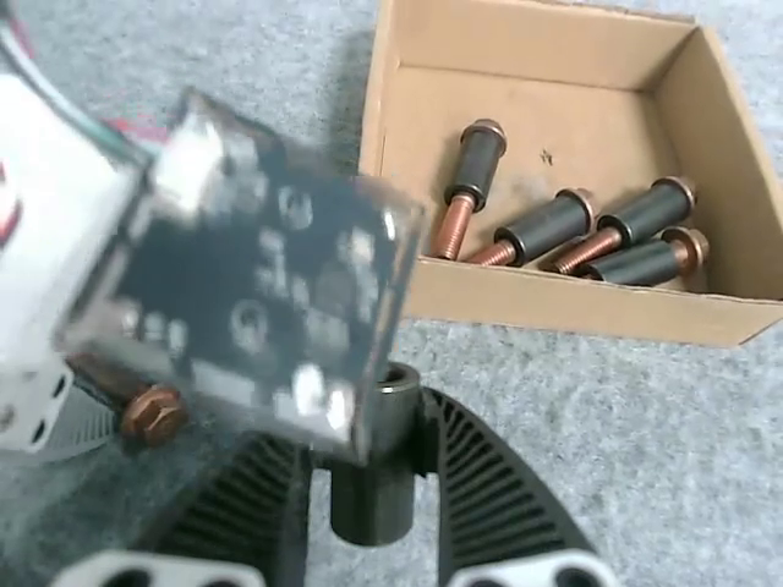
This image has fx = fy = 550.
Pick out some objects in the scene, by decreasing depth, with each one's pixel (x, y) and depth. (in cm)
- cardboard box: [608, 102], 28.7 cm
- copper bolt: [607, 240], 22.0 cm
- copper bolt: [449, 239], 21.6 cm
- copper bolt: [690, 247], 21.6 cm
- copper bolt: [502, 252], 21.1 cm
- copper bolt: [154, 416], 16.6 cm

